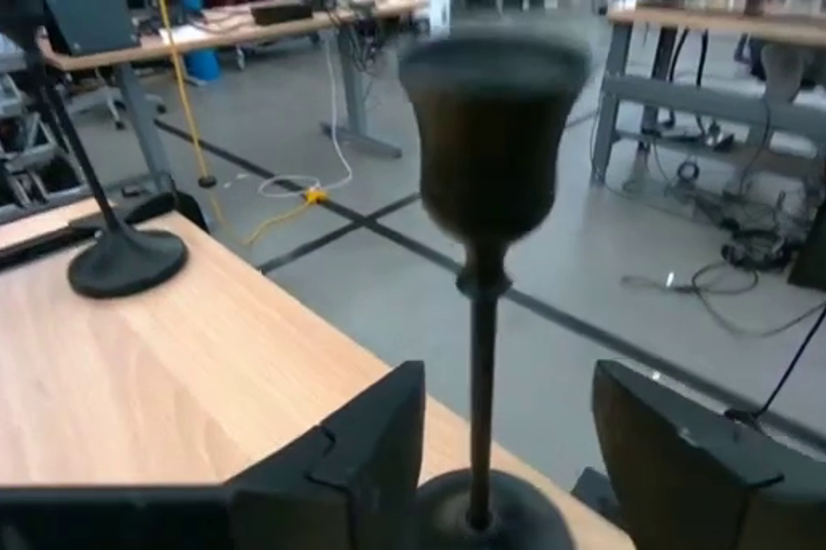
> How far is it from the fingertips to the black candle stick holder seen at [488, 210] in millimetres?
41 millimeters
